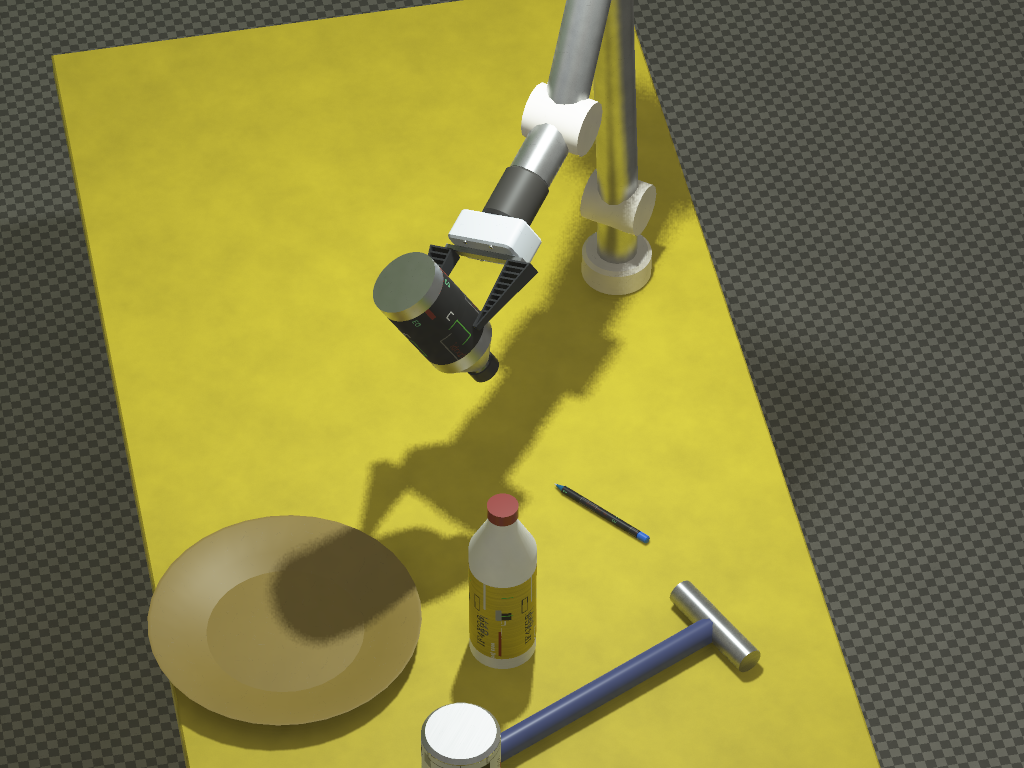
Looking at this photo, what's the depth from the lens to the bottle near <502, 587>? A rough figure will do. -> ~405 cm
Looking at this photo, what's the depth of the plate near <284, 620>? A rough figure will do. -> ~418 cm
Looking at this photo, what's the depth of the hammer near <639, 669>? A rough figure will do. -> ~411 cm
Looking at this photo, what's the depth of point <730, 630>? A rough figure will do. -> ~414 cm
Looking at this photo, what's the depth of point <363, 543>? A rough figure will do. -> ~422 cm
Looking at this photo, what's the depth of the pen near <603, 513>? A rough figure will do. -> ~427 cm
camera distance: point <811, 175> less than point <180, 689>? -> nope
